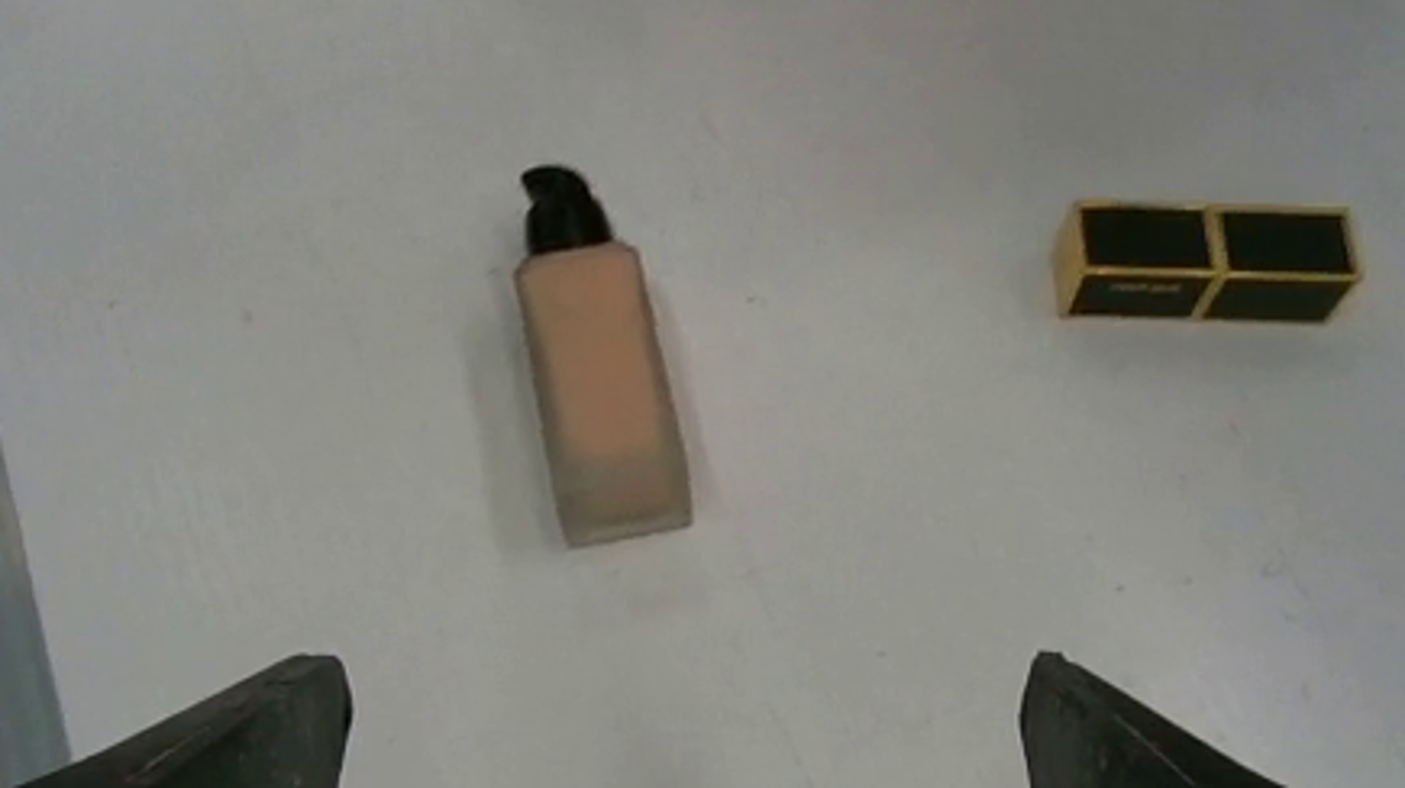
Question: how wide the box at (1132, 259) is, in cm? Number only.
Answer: 2.9

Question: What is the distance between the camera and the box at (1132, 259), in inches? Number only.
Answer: 12.8

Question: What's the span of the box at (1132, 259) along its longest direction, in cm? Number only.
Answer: 7.7

